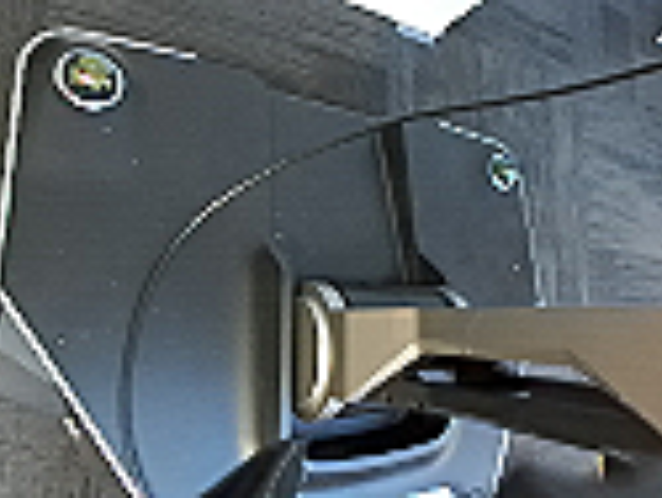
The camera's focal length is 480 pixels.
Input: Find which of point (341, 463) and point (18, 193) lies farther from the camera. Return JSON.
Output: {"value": "point (341, 463)"}
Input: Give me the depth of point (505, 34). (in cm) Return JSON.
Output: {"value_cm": 120.1}
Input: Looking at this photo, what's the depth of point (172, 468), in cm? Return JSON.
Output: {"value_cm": 42.4}
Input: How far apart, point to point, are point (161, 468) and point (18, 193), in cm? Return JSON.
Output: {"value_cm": 26.5}
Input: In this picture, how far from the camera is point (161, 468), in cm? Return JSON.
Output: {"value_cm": 42.1}
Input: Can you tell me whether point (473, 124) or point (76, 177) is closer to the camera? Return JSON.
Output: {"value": "point (76, 177)"}
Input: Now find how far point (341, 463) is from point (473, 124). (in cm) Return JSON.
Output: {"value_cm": 86.5}
